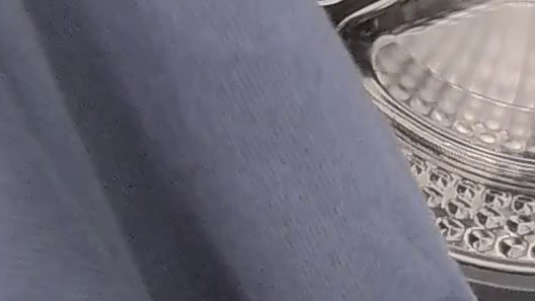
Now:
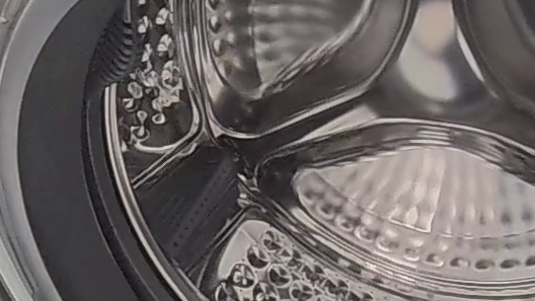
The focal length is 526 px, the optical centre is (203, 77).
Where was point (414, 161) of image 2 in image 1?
[503, 22]
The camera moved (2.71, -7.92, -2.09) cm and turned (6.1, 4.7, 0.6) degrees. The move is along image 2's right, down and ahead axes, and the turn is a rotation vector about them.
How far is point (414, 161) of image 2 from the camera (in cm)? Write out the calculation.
Same point in image 1: (503, 22)
Lens distortion: too large to triangulate
Depth ≈ 44.5 cm
